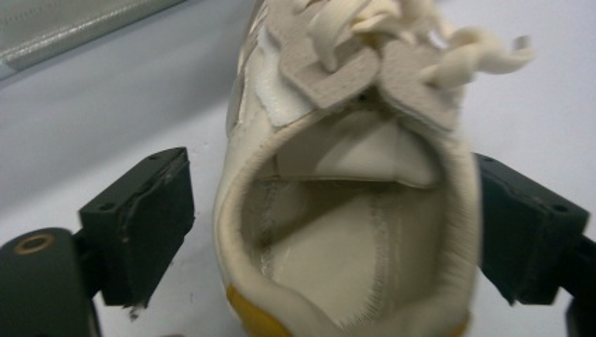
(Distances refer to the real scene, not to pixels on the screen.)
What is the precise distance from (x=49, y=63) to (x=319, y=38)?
0.460ft

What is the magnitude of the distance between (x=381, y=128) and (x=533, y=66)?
0.12 metres

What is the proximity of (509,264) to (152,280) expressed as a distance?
0.08 m

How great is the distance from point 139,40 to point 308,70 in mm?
113

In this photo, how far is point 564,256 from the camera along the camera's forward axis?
0.06 metres

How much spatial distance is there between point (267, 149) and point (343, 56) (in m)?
0.03

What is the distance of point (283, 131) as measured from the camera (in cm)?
6.8

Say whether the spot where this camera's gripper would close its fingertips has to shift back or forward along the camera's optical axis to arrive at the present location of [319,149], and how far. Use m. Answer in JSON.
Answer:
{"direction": "back", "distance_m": 0.031}

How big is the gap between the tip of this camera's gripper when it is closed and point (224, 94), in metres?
0.06

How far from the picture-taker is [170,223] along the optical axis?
0.08 meters

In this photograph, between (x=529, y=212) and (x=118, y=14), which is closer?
(x=529, y=212)

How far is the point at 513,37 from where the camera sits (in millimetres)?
151

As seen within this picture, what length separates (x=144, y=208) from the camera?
6.9 centimetres

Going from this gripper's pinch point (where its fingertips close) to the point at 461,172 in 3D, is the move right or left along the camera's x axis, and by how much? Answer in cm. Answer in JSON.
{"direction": "right", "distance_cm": 2.4}

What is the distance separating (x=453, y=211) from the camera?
64mm

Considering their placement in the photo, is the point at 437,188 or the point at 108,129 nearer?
the point at 437,188

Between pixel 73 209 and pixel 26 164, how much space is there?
0.097ft

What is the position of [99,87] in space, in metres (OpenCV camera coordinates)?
(-0.089, -0.036, 0.136)

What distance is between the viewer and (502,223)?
7.1 centimetres

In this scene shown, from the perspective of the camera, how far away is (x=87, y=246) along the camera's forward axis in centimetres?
6.4

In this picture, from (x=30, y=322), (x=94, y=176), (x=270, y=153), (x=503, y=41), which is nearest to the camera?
(x=30, y=322)

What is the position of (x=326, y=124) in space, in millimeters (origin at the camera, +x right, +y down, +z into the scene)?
(8, -11, 80)

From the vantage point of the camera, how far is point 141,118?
0.13 metres

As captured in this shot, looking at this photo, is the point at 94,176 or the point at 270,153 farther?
the point at 94,176

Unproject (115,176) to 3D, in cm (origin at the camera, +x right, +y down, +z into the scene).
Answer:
(-7.5, 0.3, 12.6)

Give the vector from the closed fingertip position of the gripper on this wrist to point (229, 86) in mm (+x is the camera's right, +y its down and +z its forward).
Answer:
(-41, -44, 26)

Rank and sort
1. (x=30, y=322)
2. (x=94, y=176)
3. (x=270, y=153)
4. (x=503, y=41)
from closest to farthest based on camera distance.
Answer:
(x=30, y=322), (x=270, y=153), (x=94, y=176), (x=503, y=41)
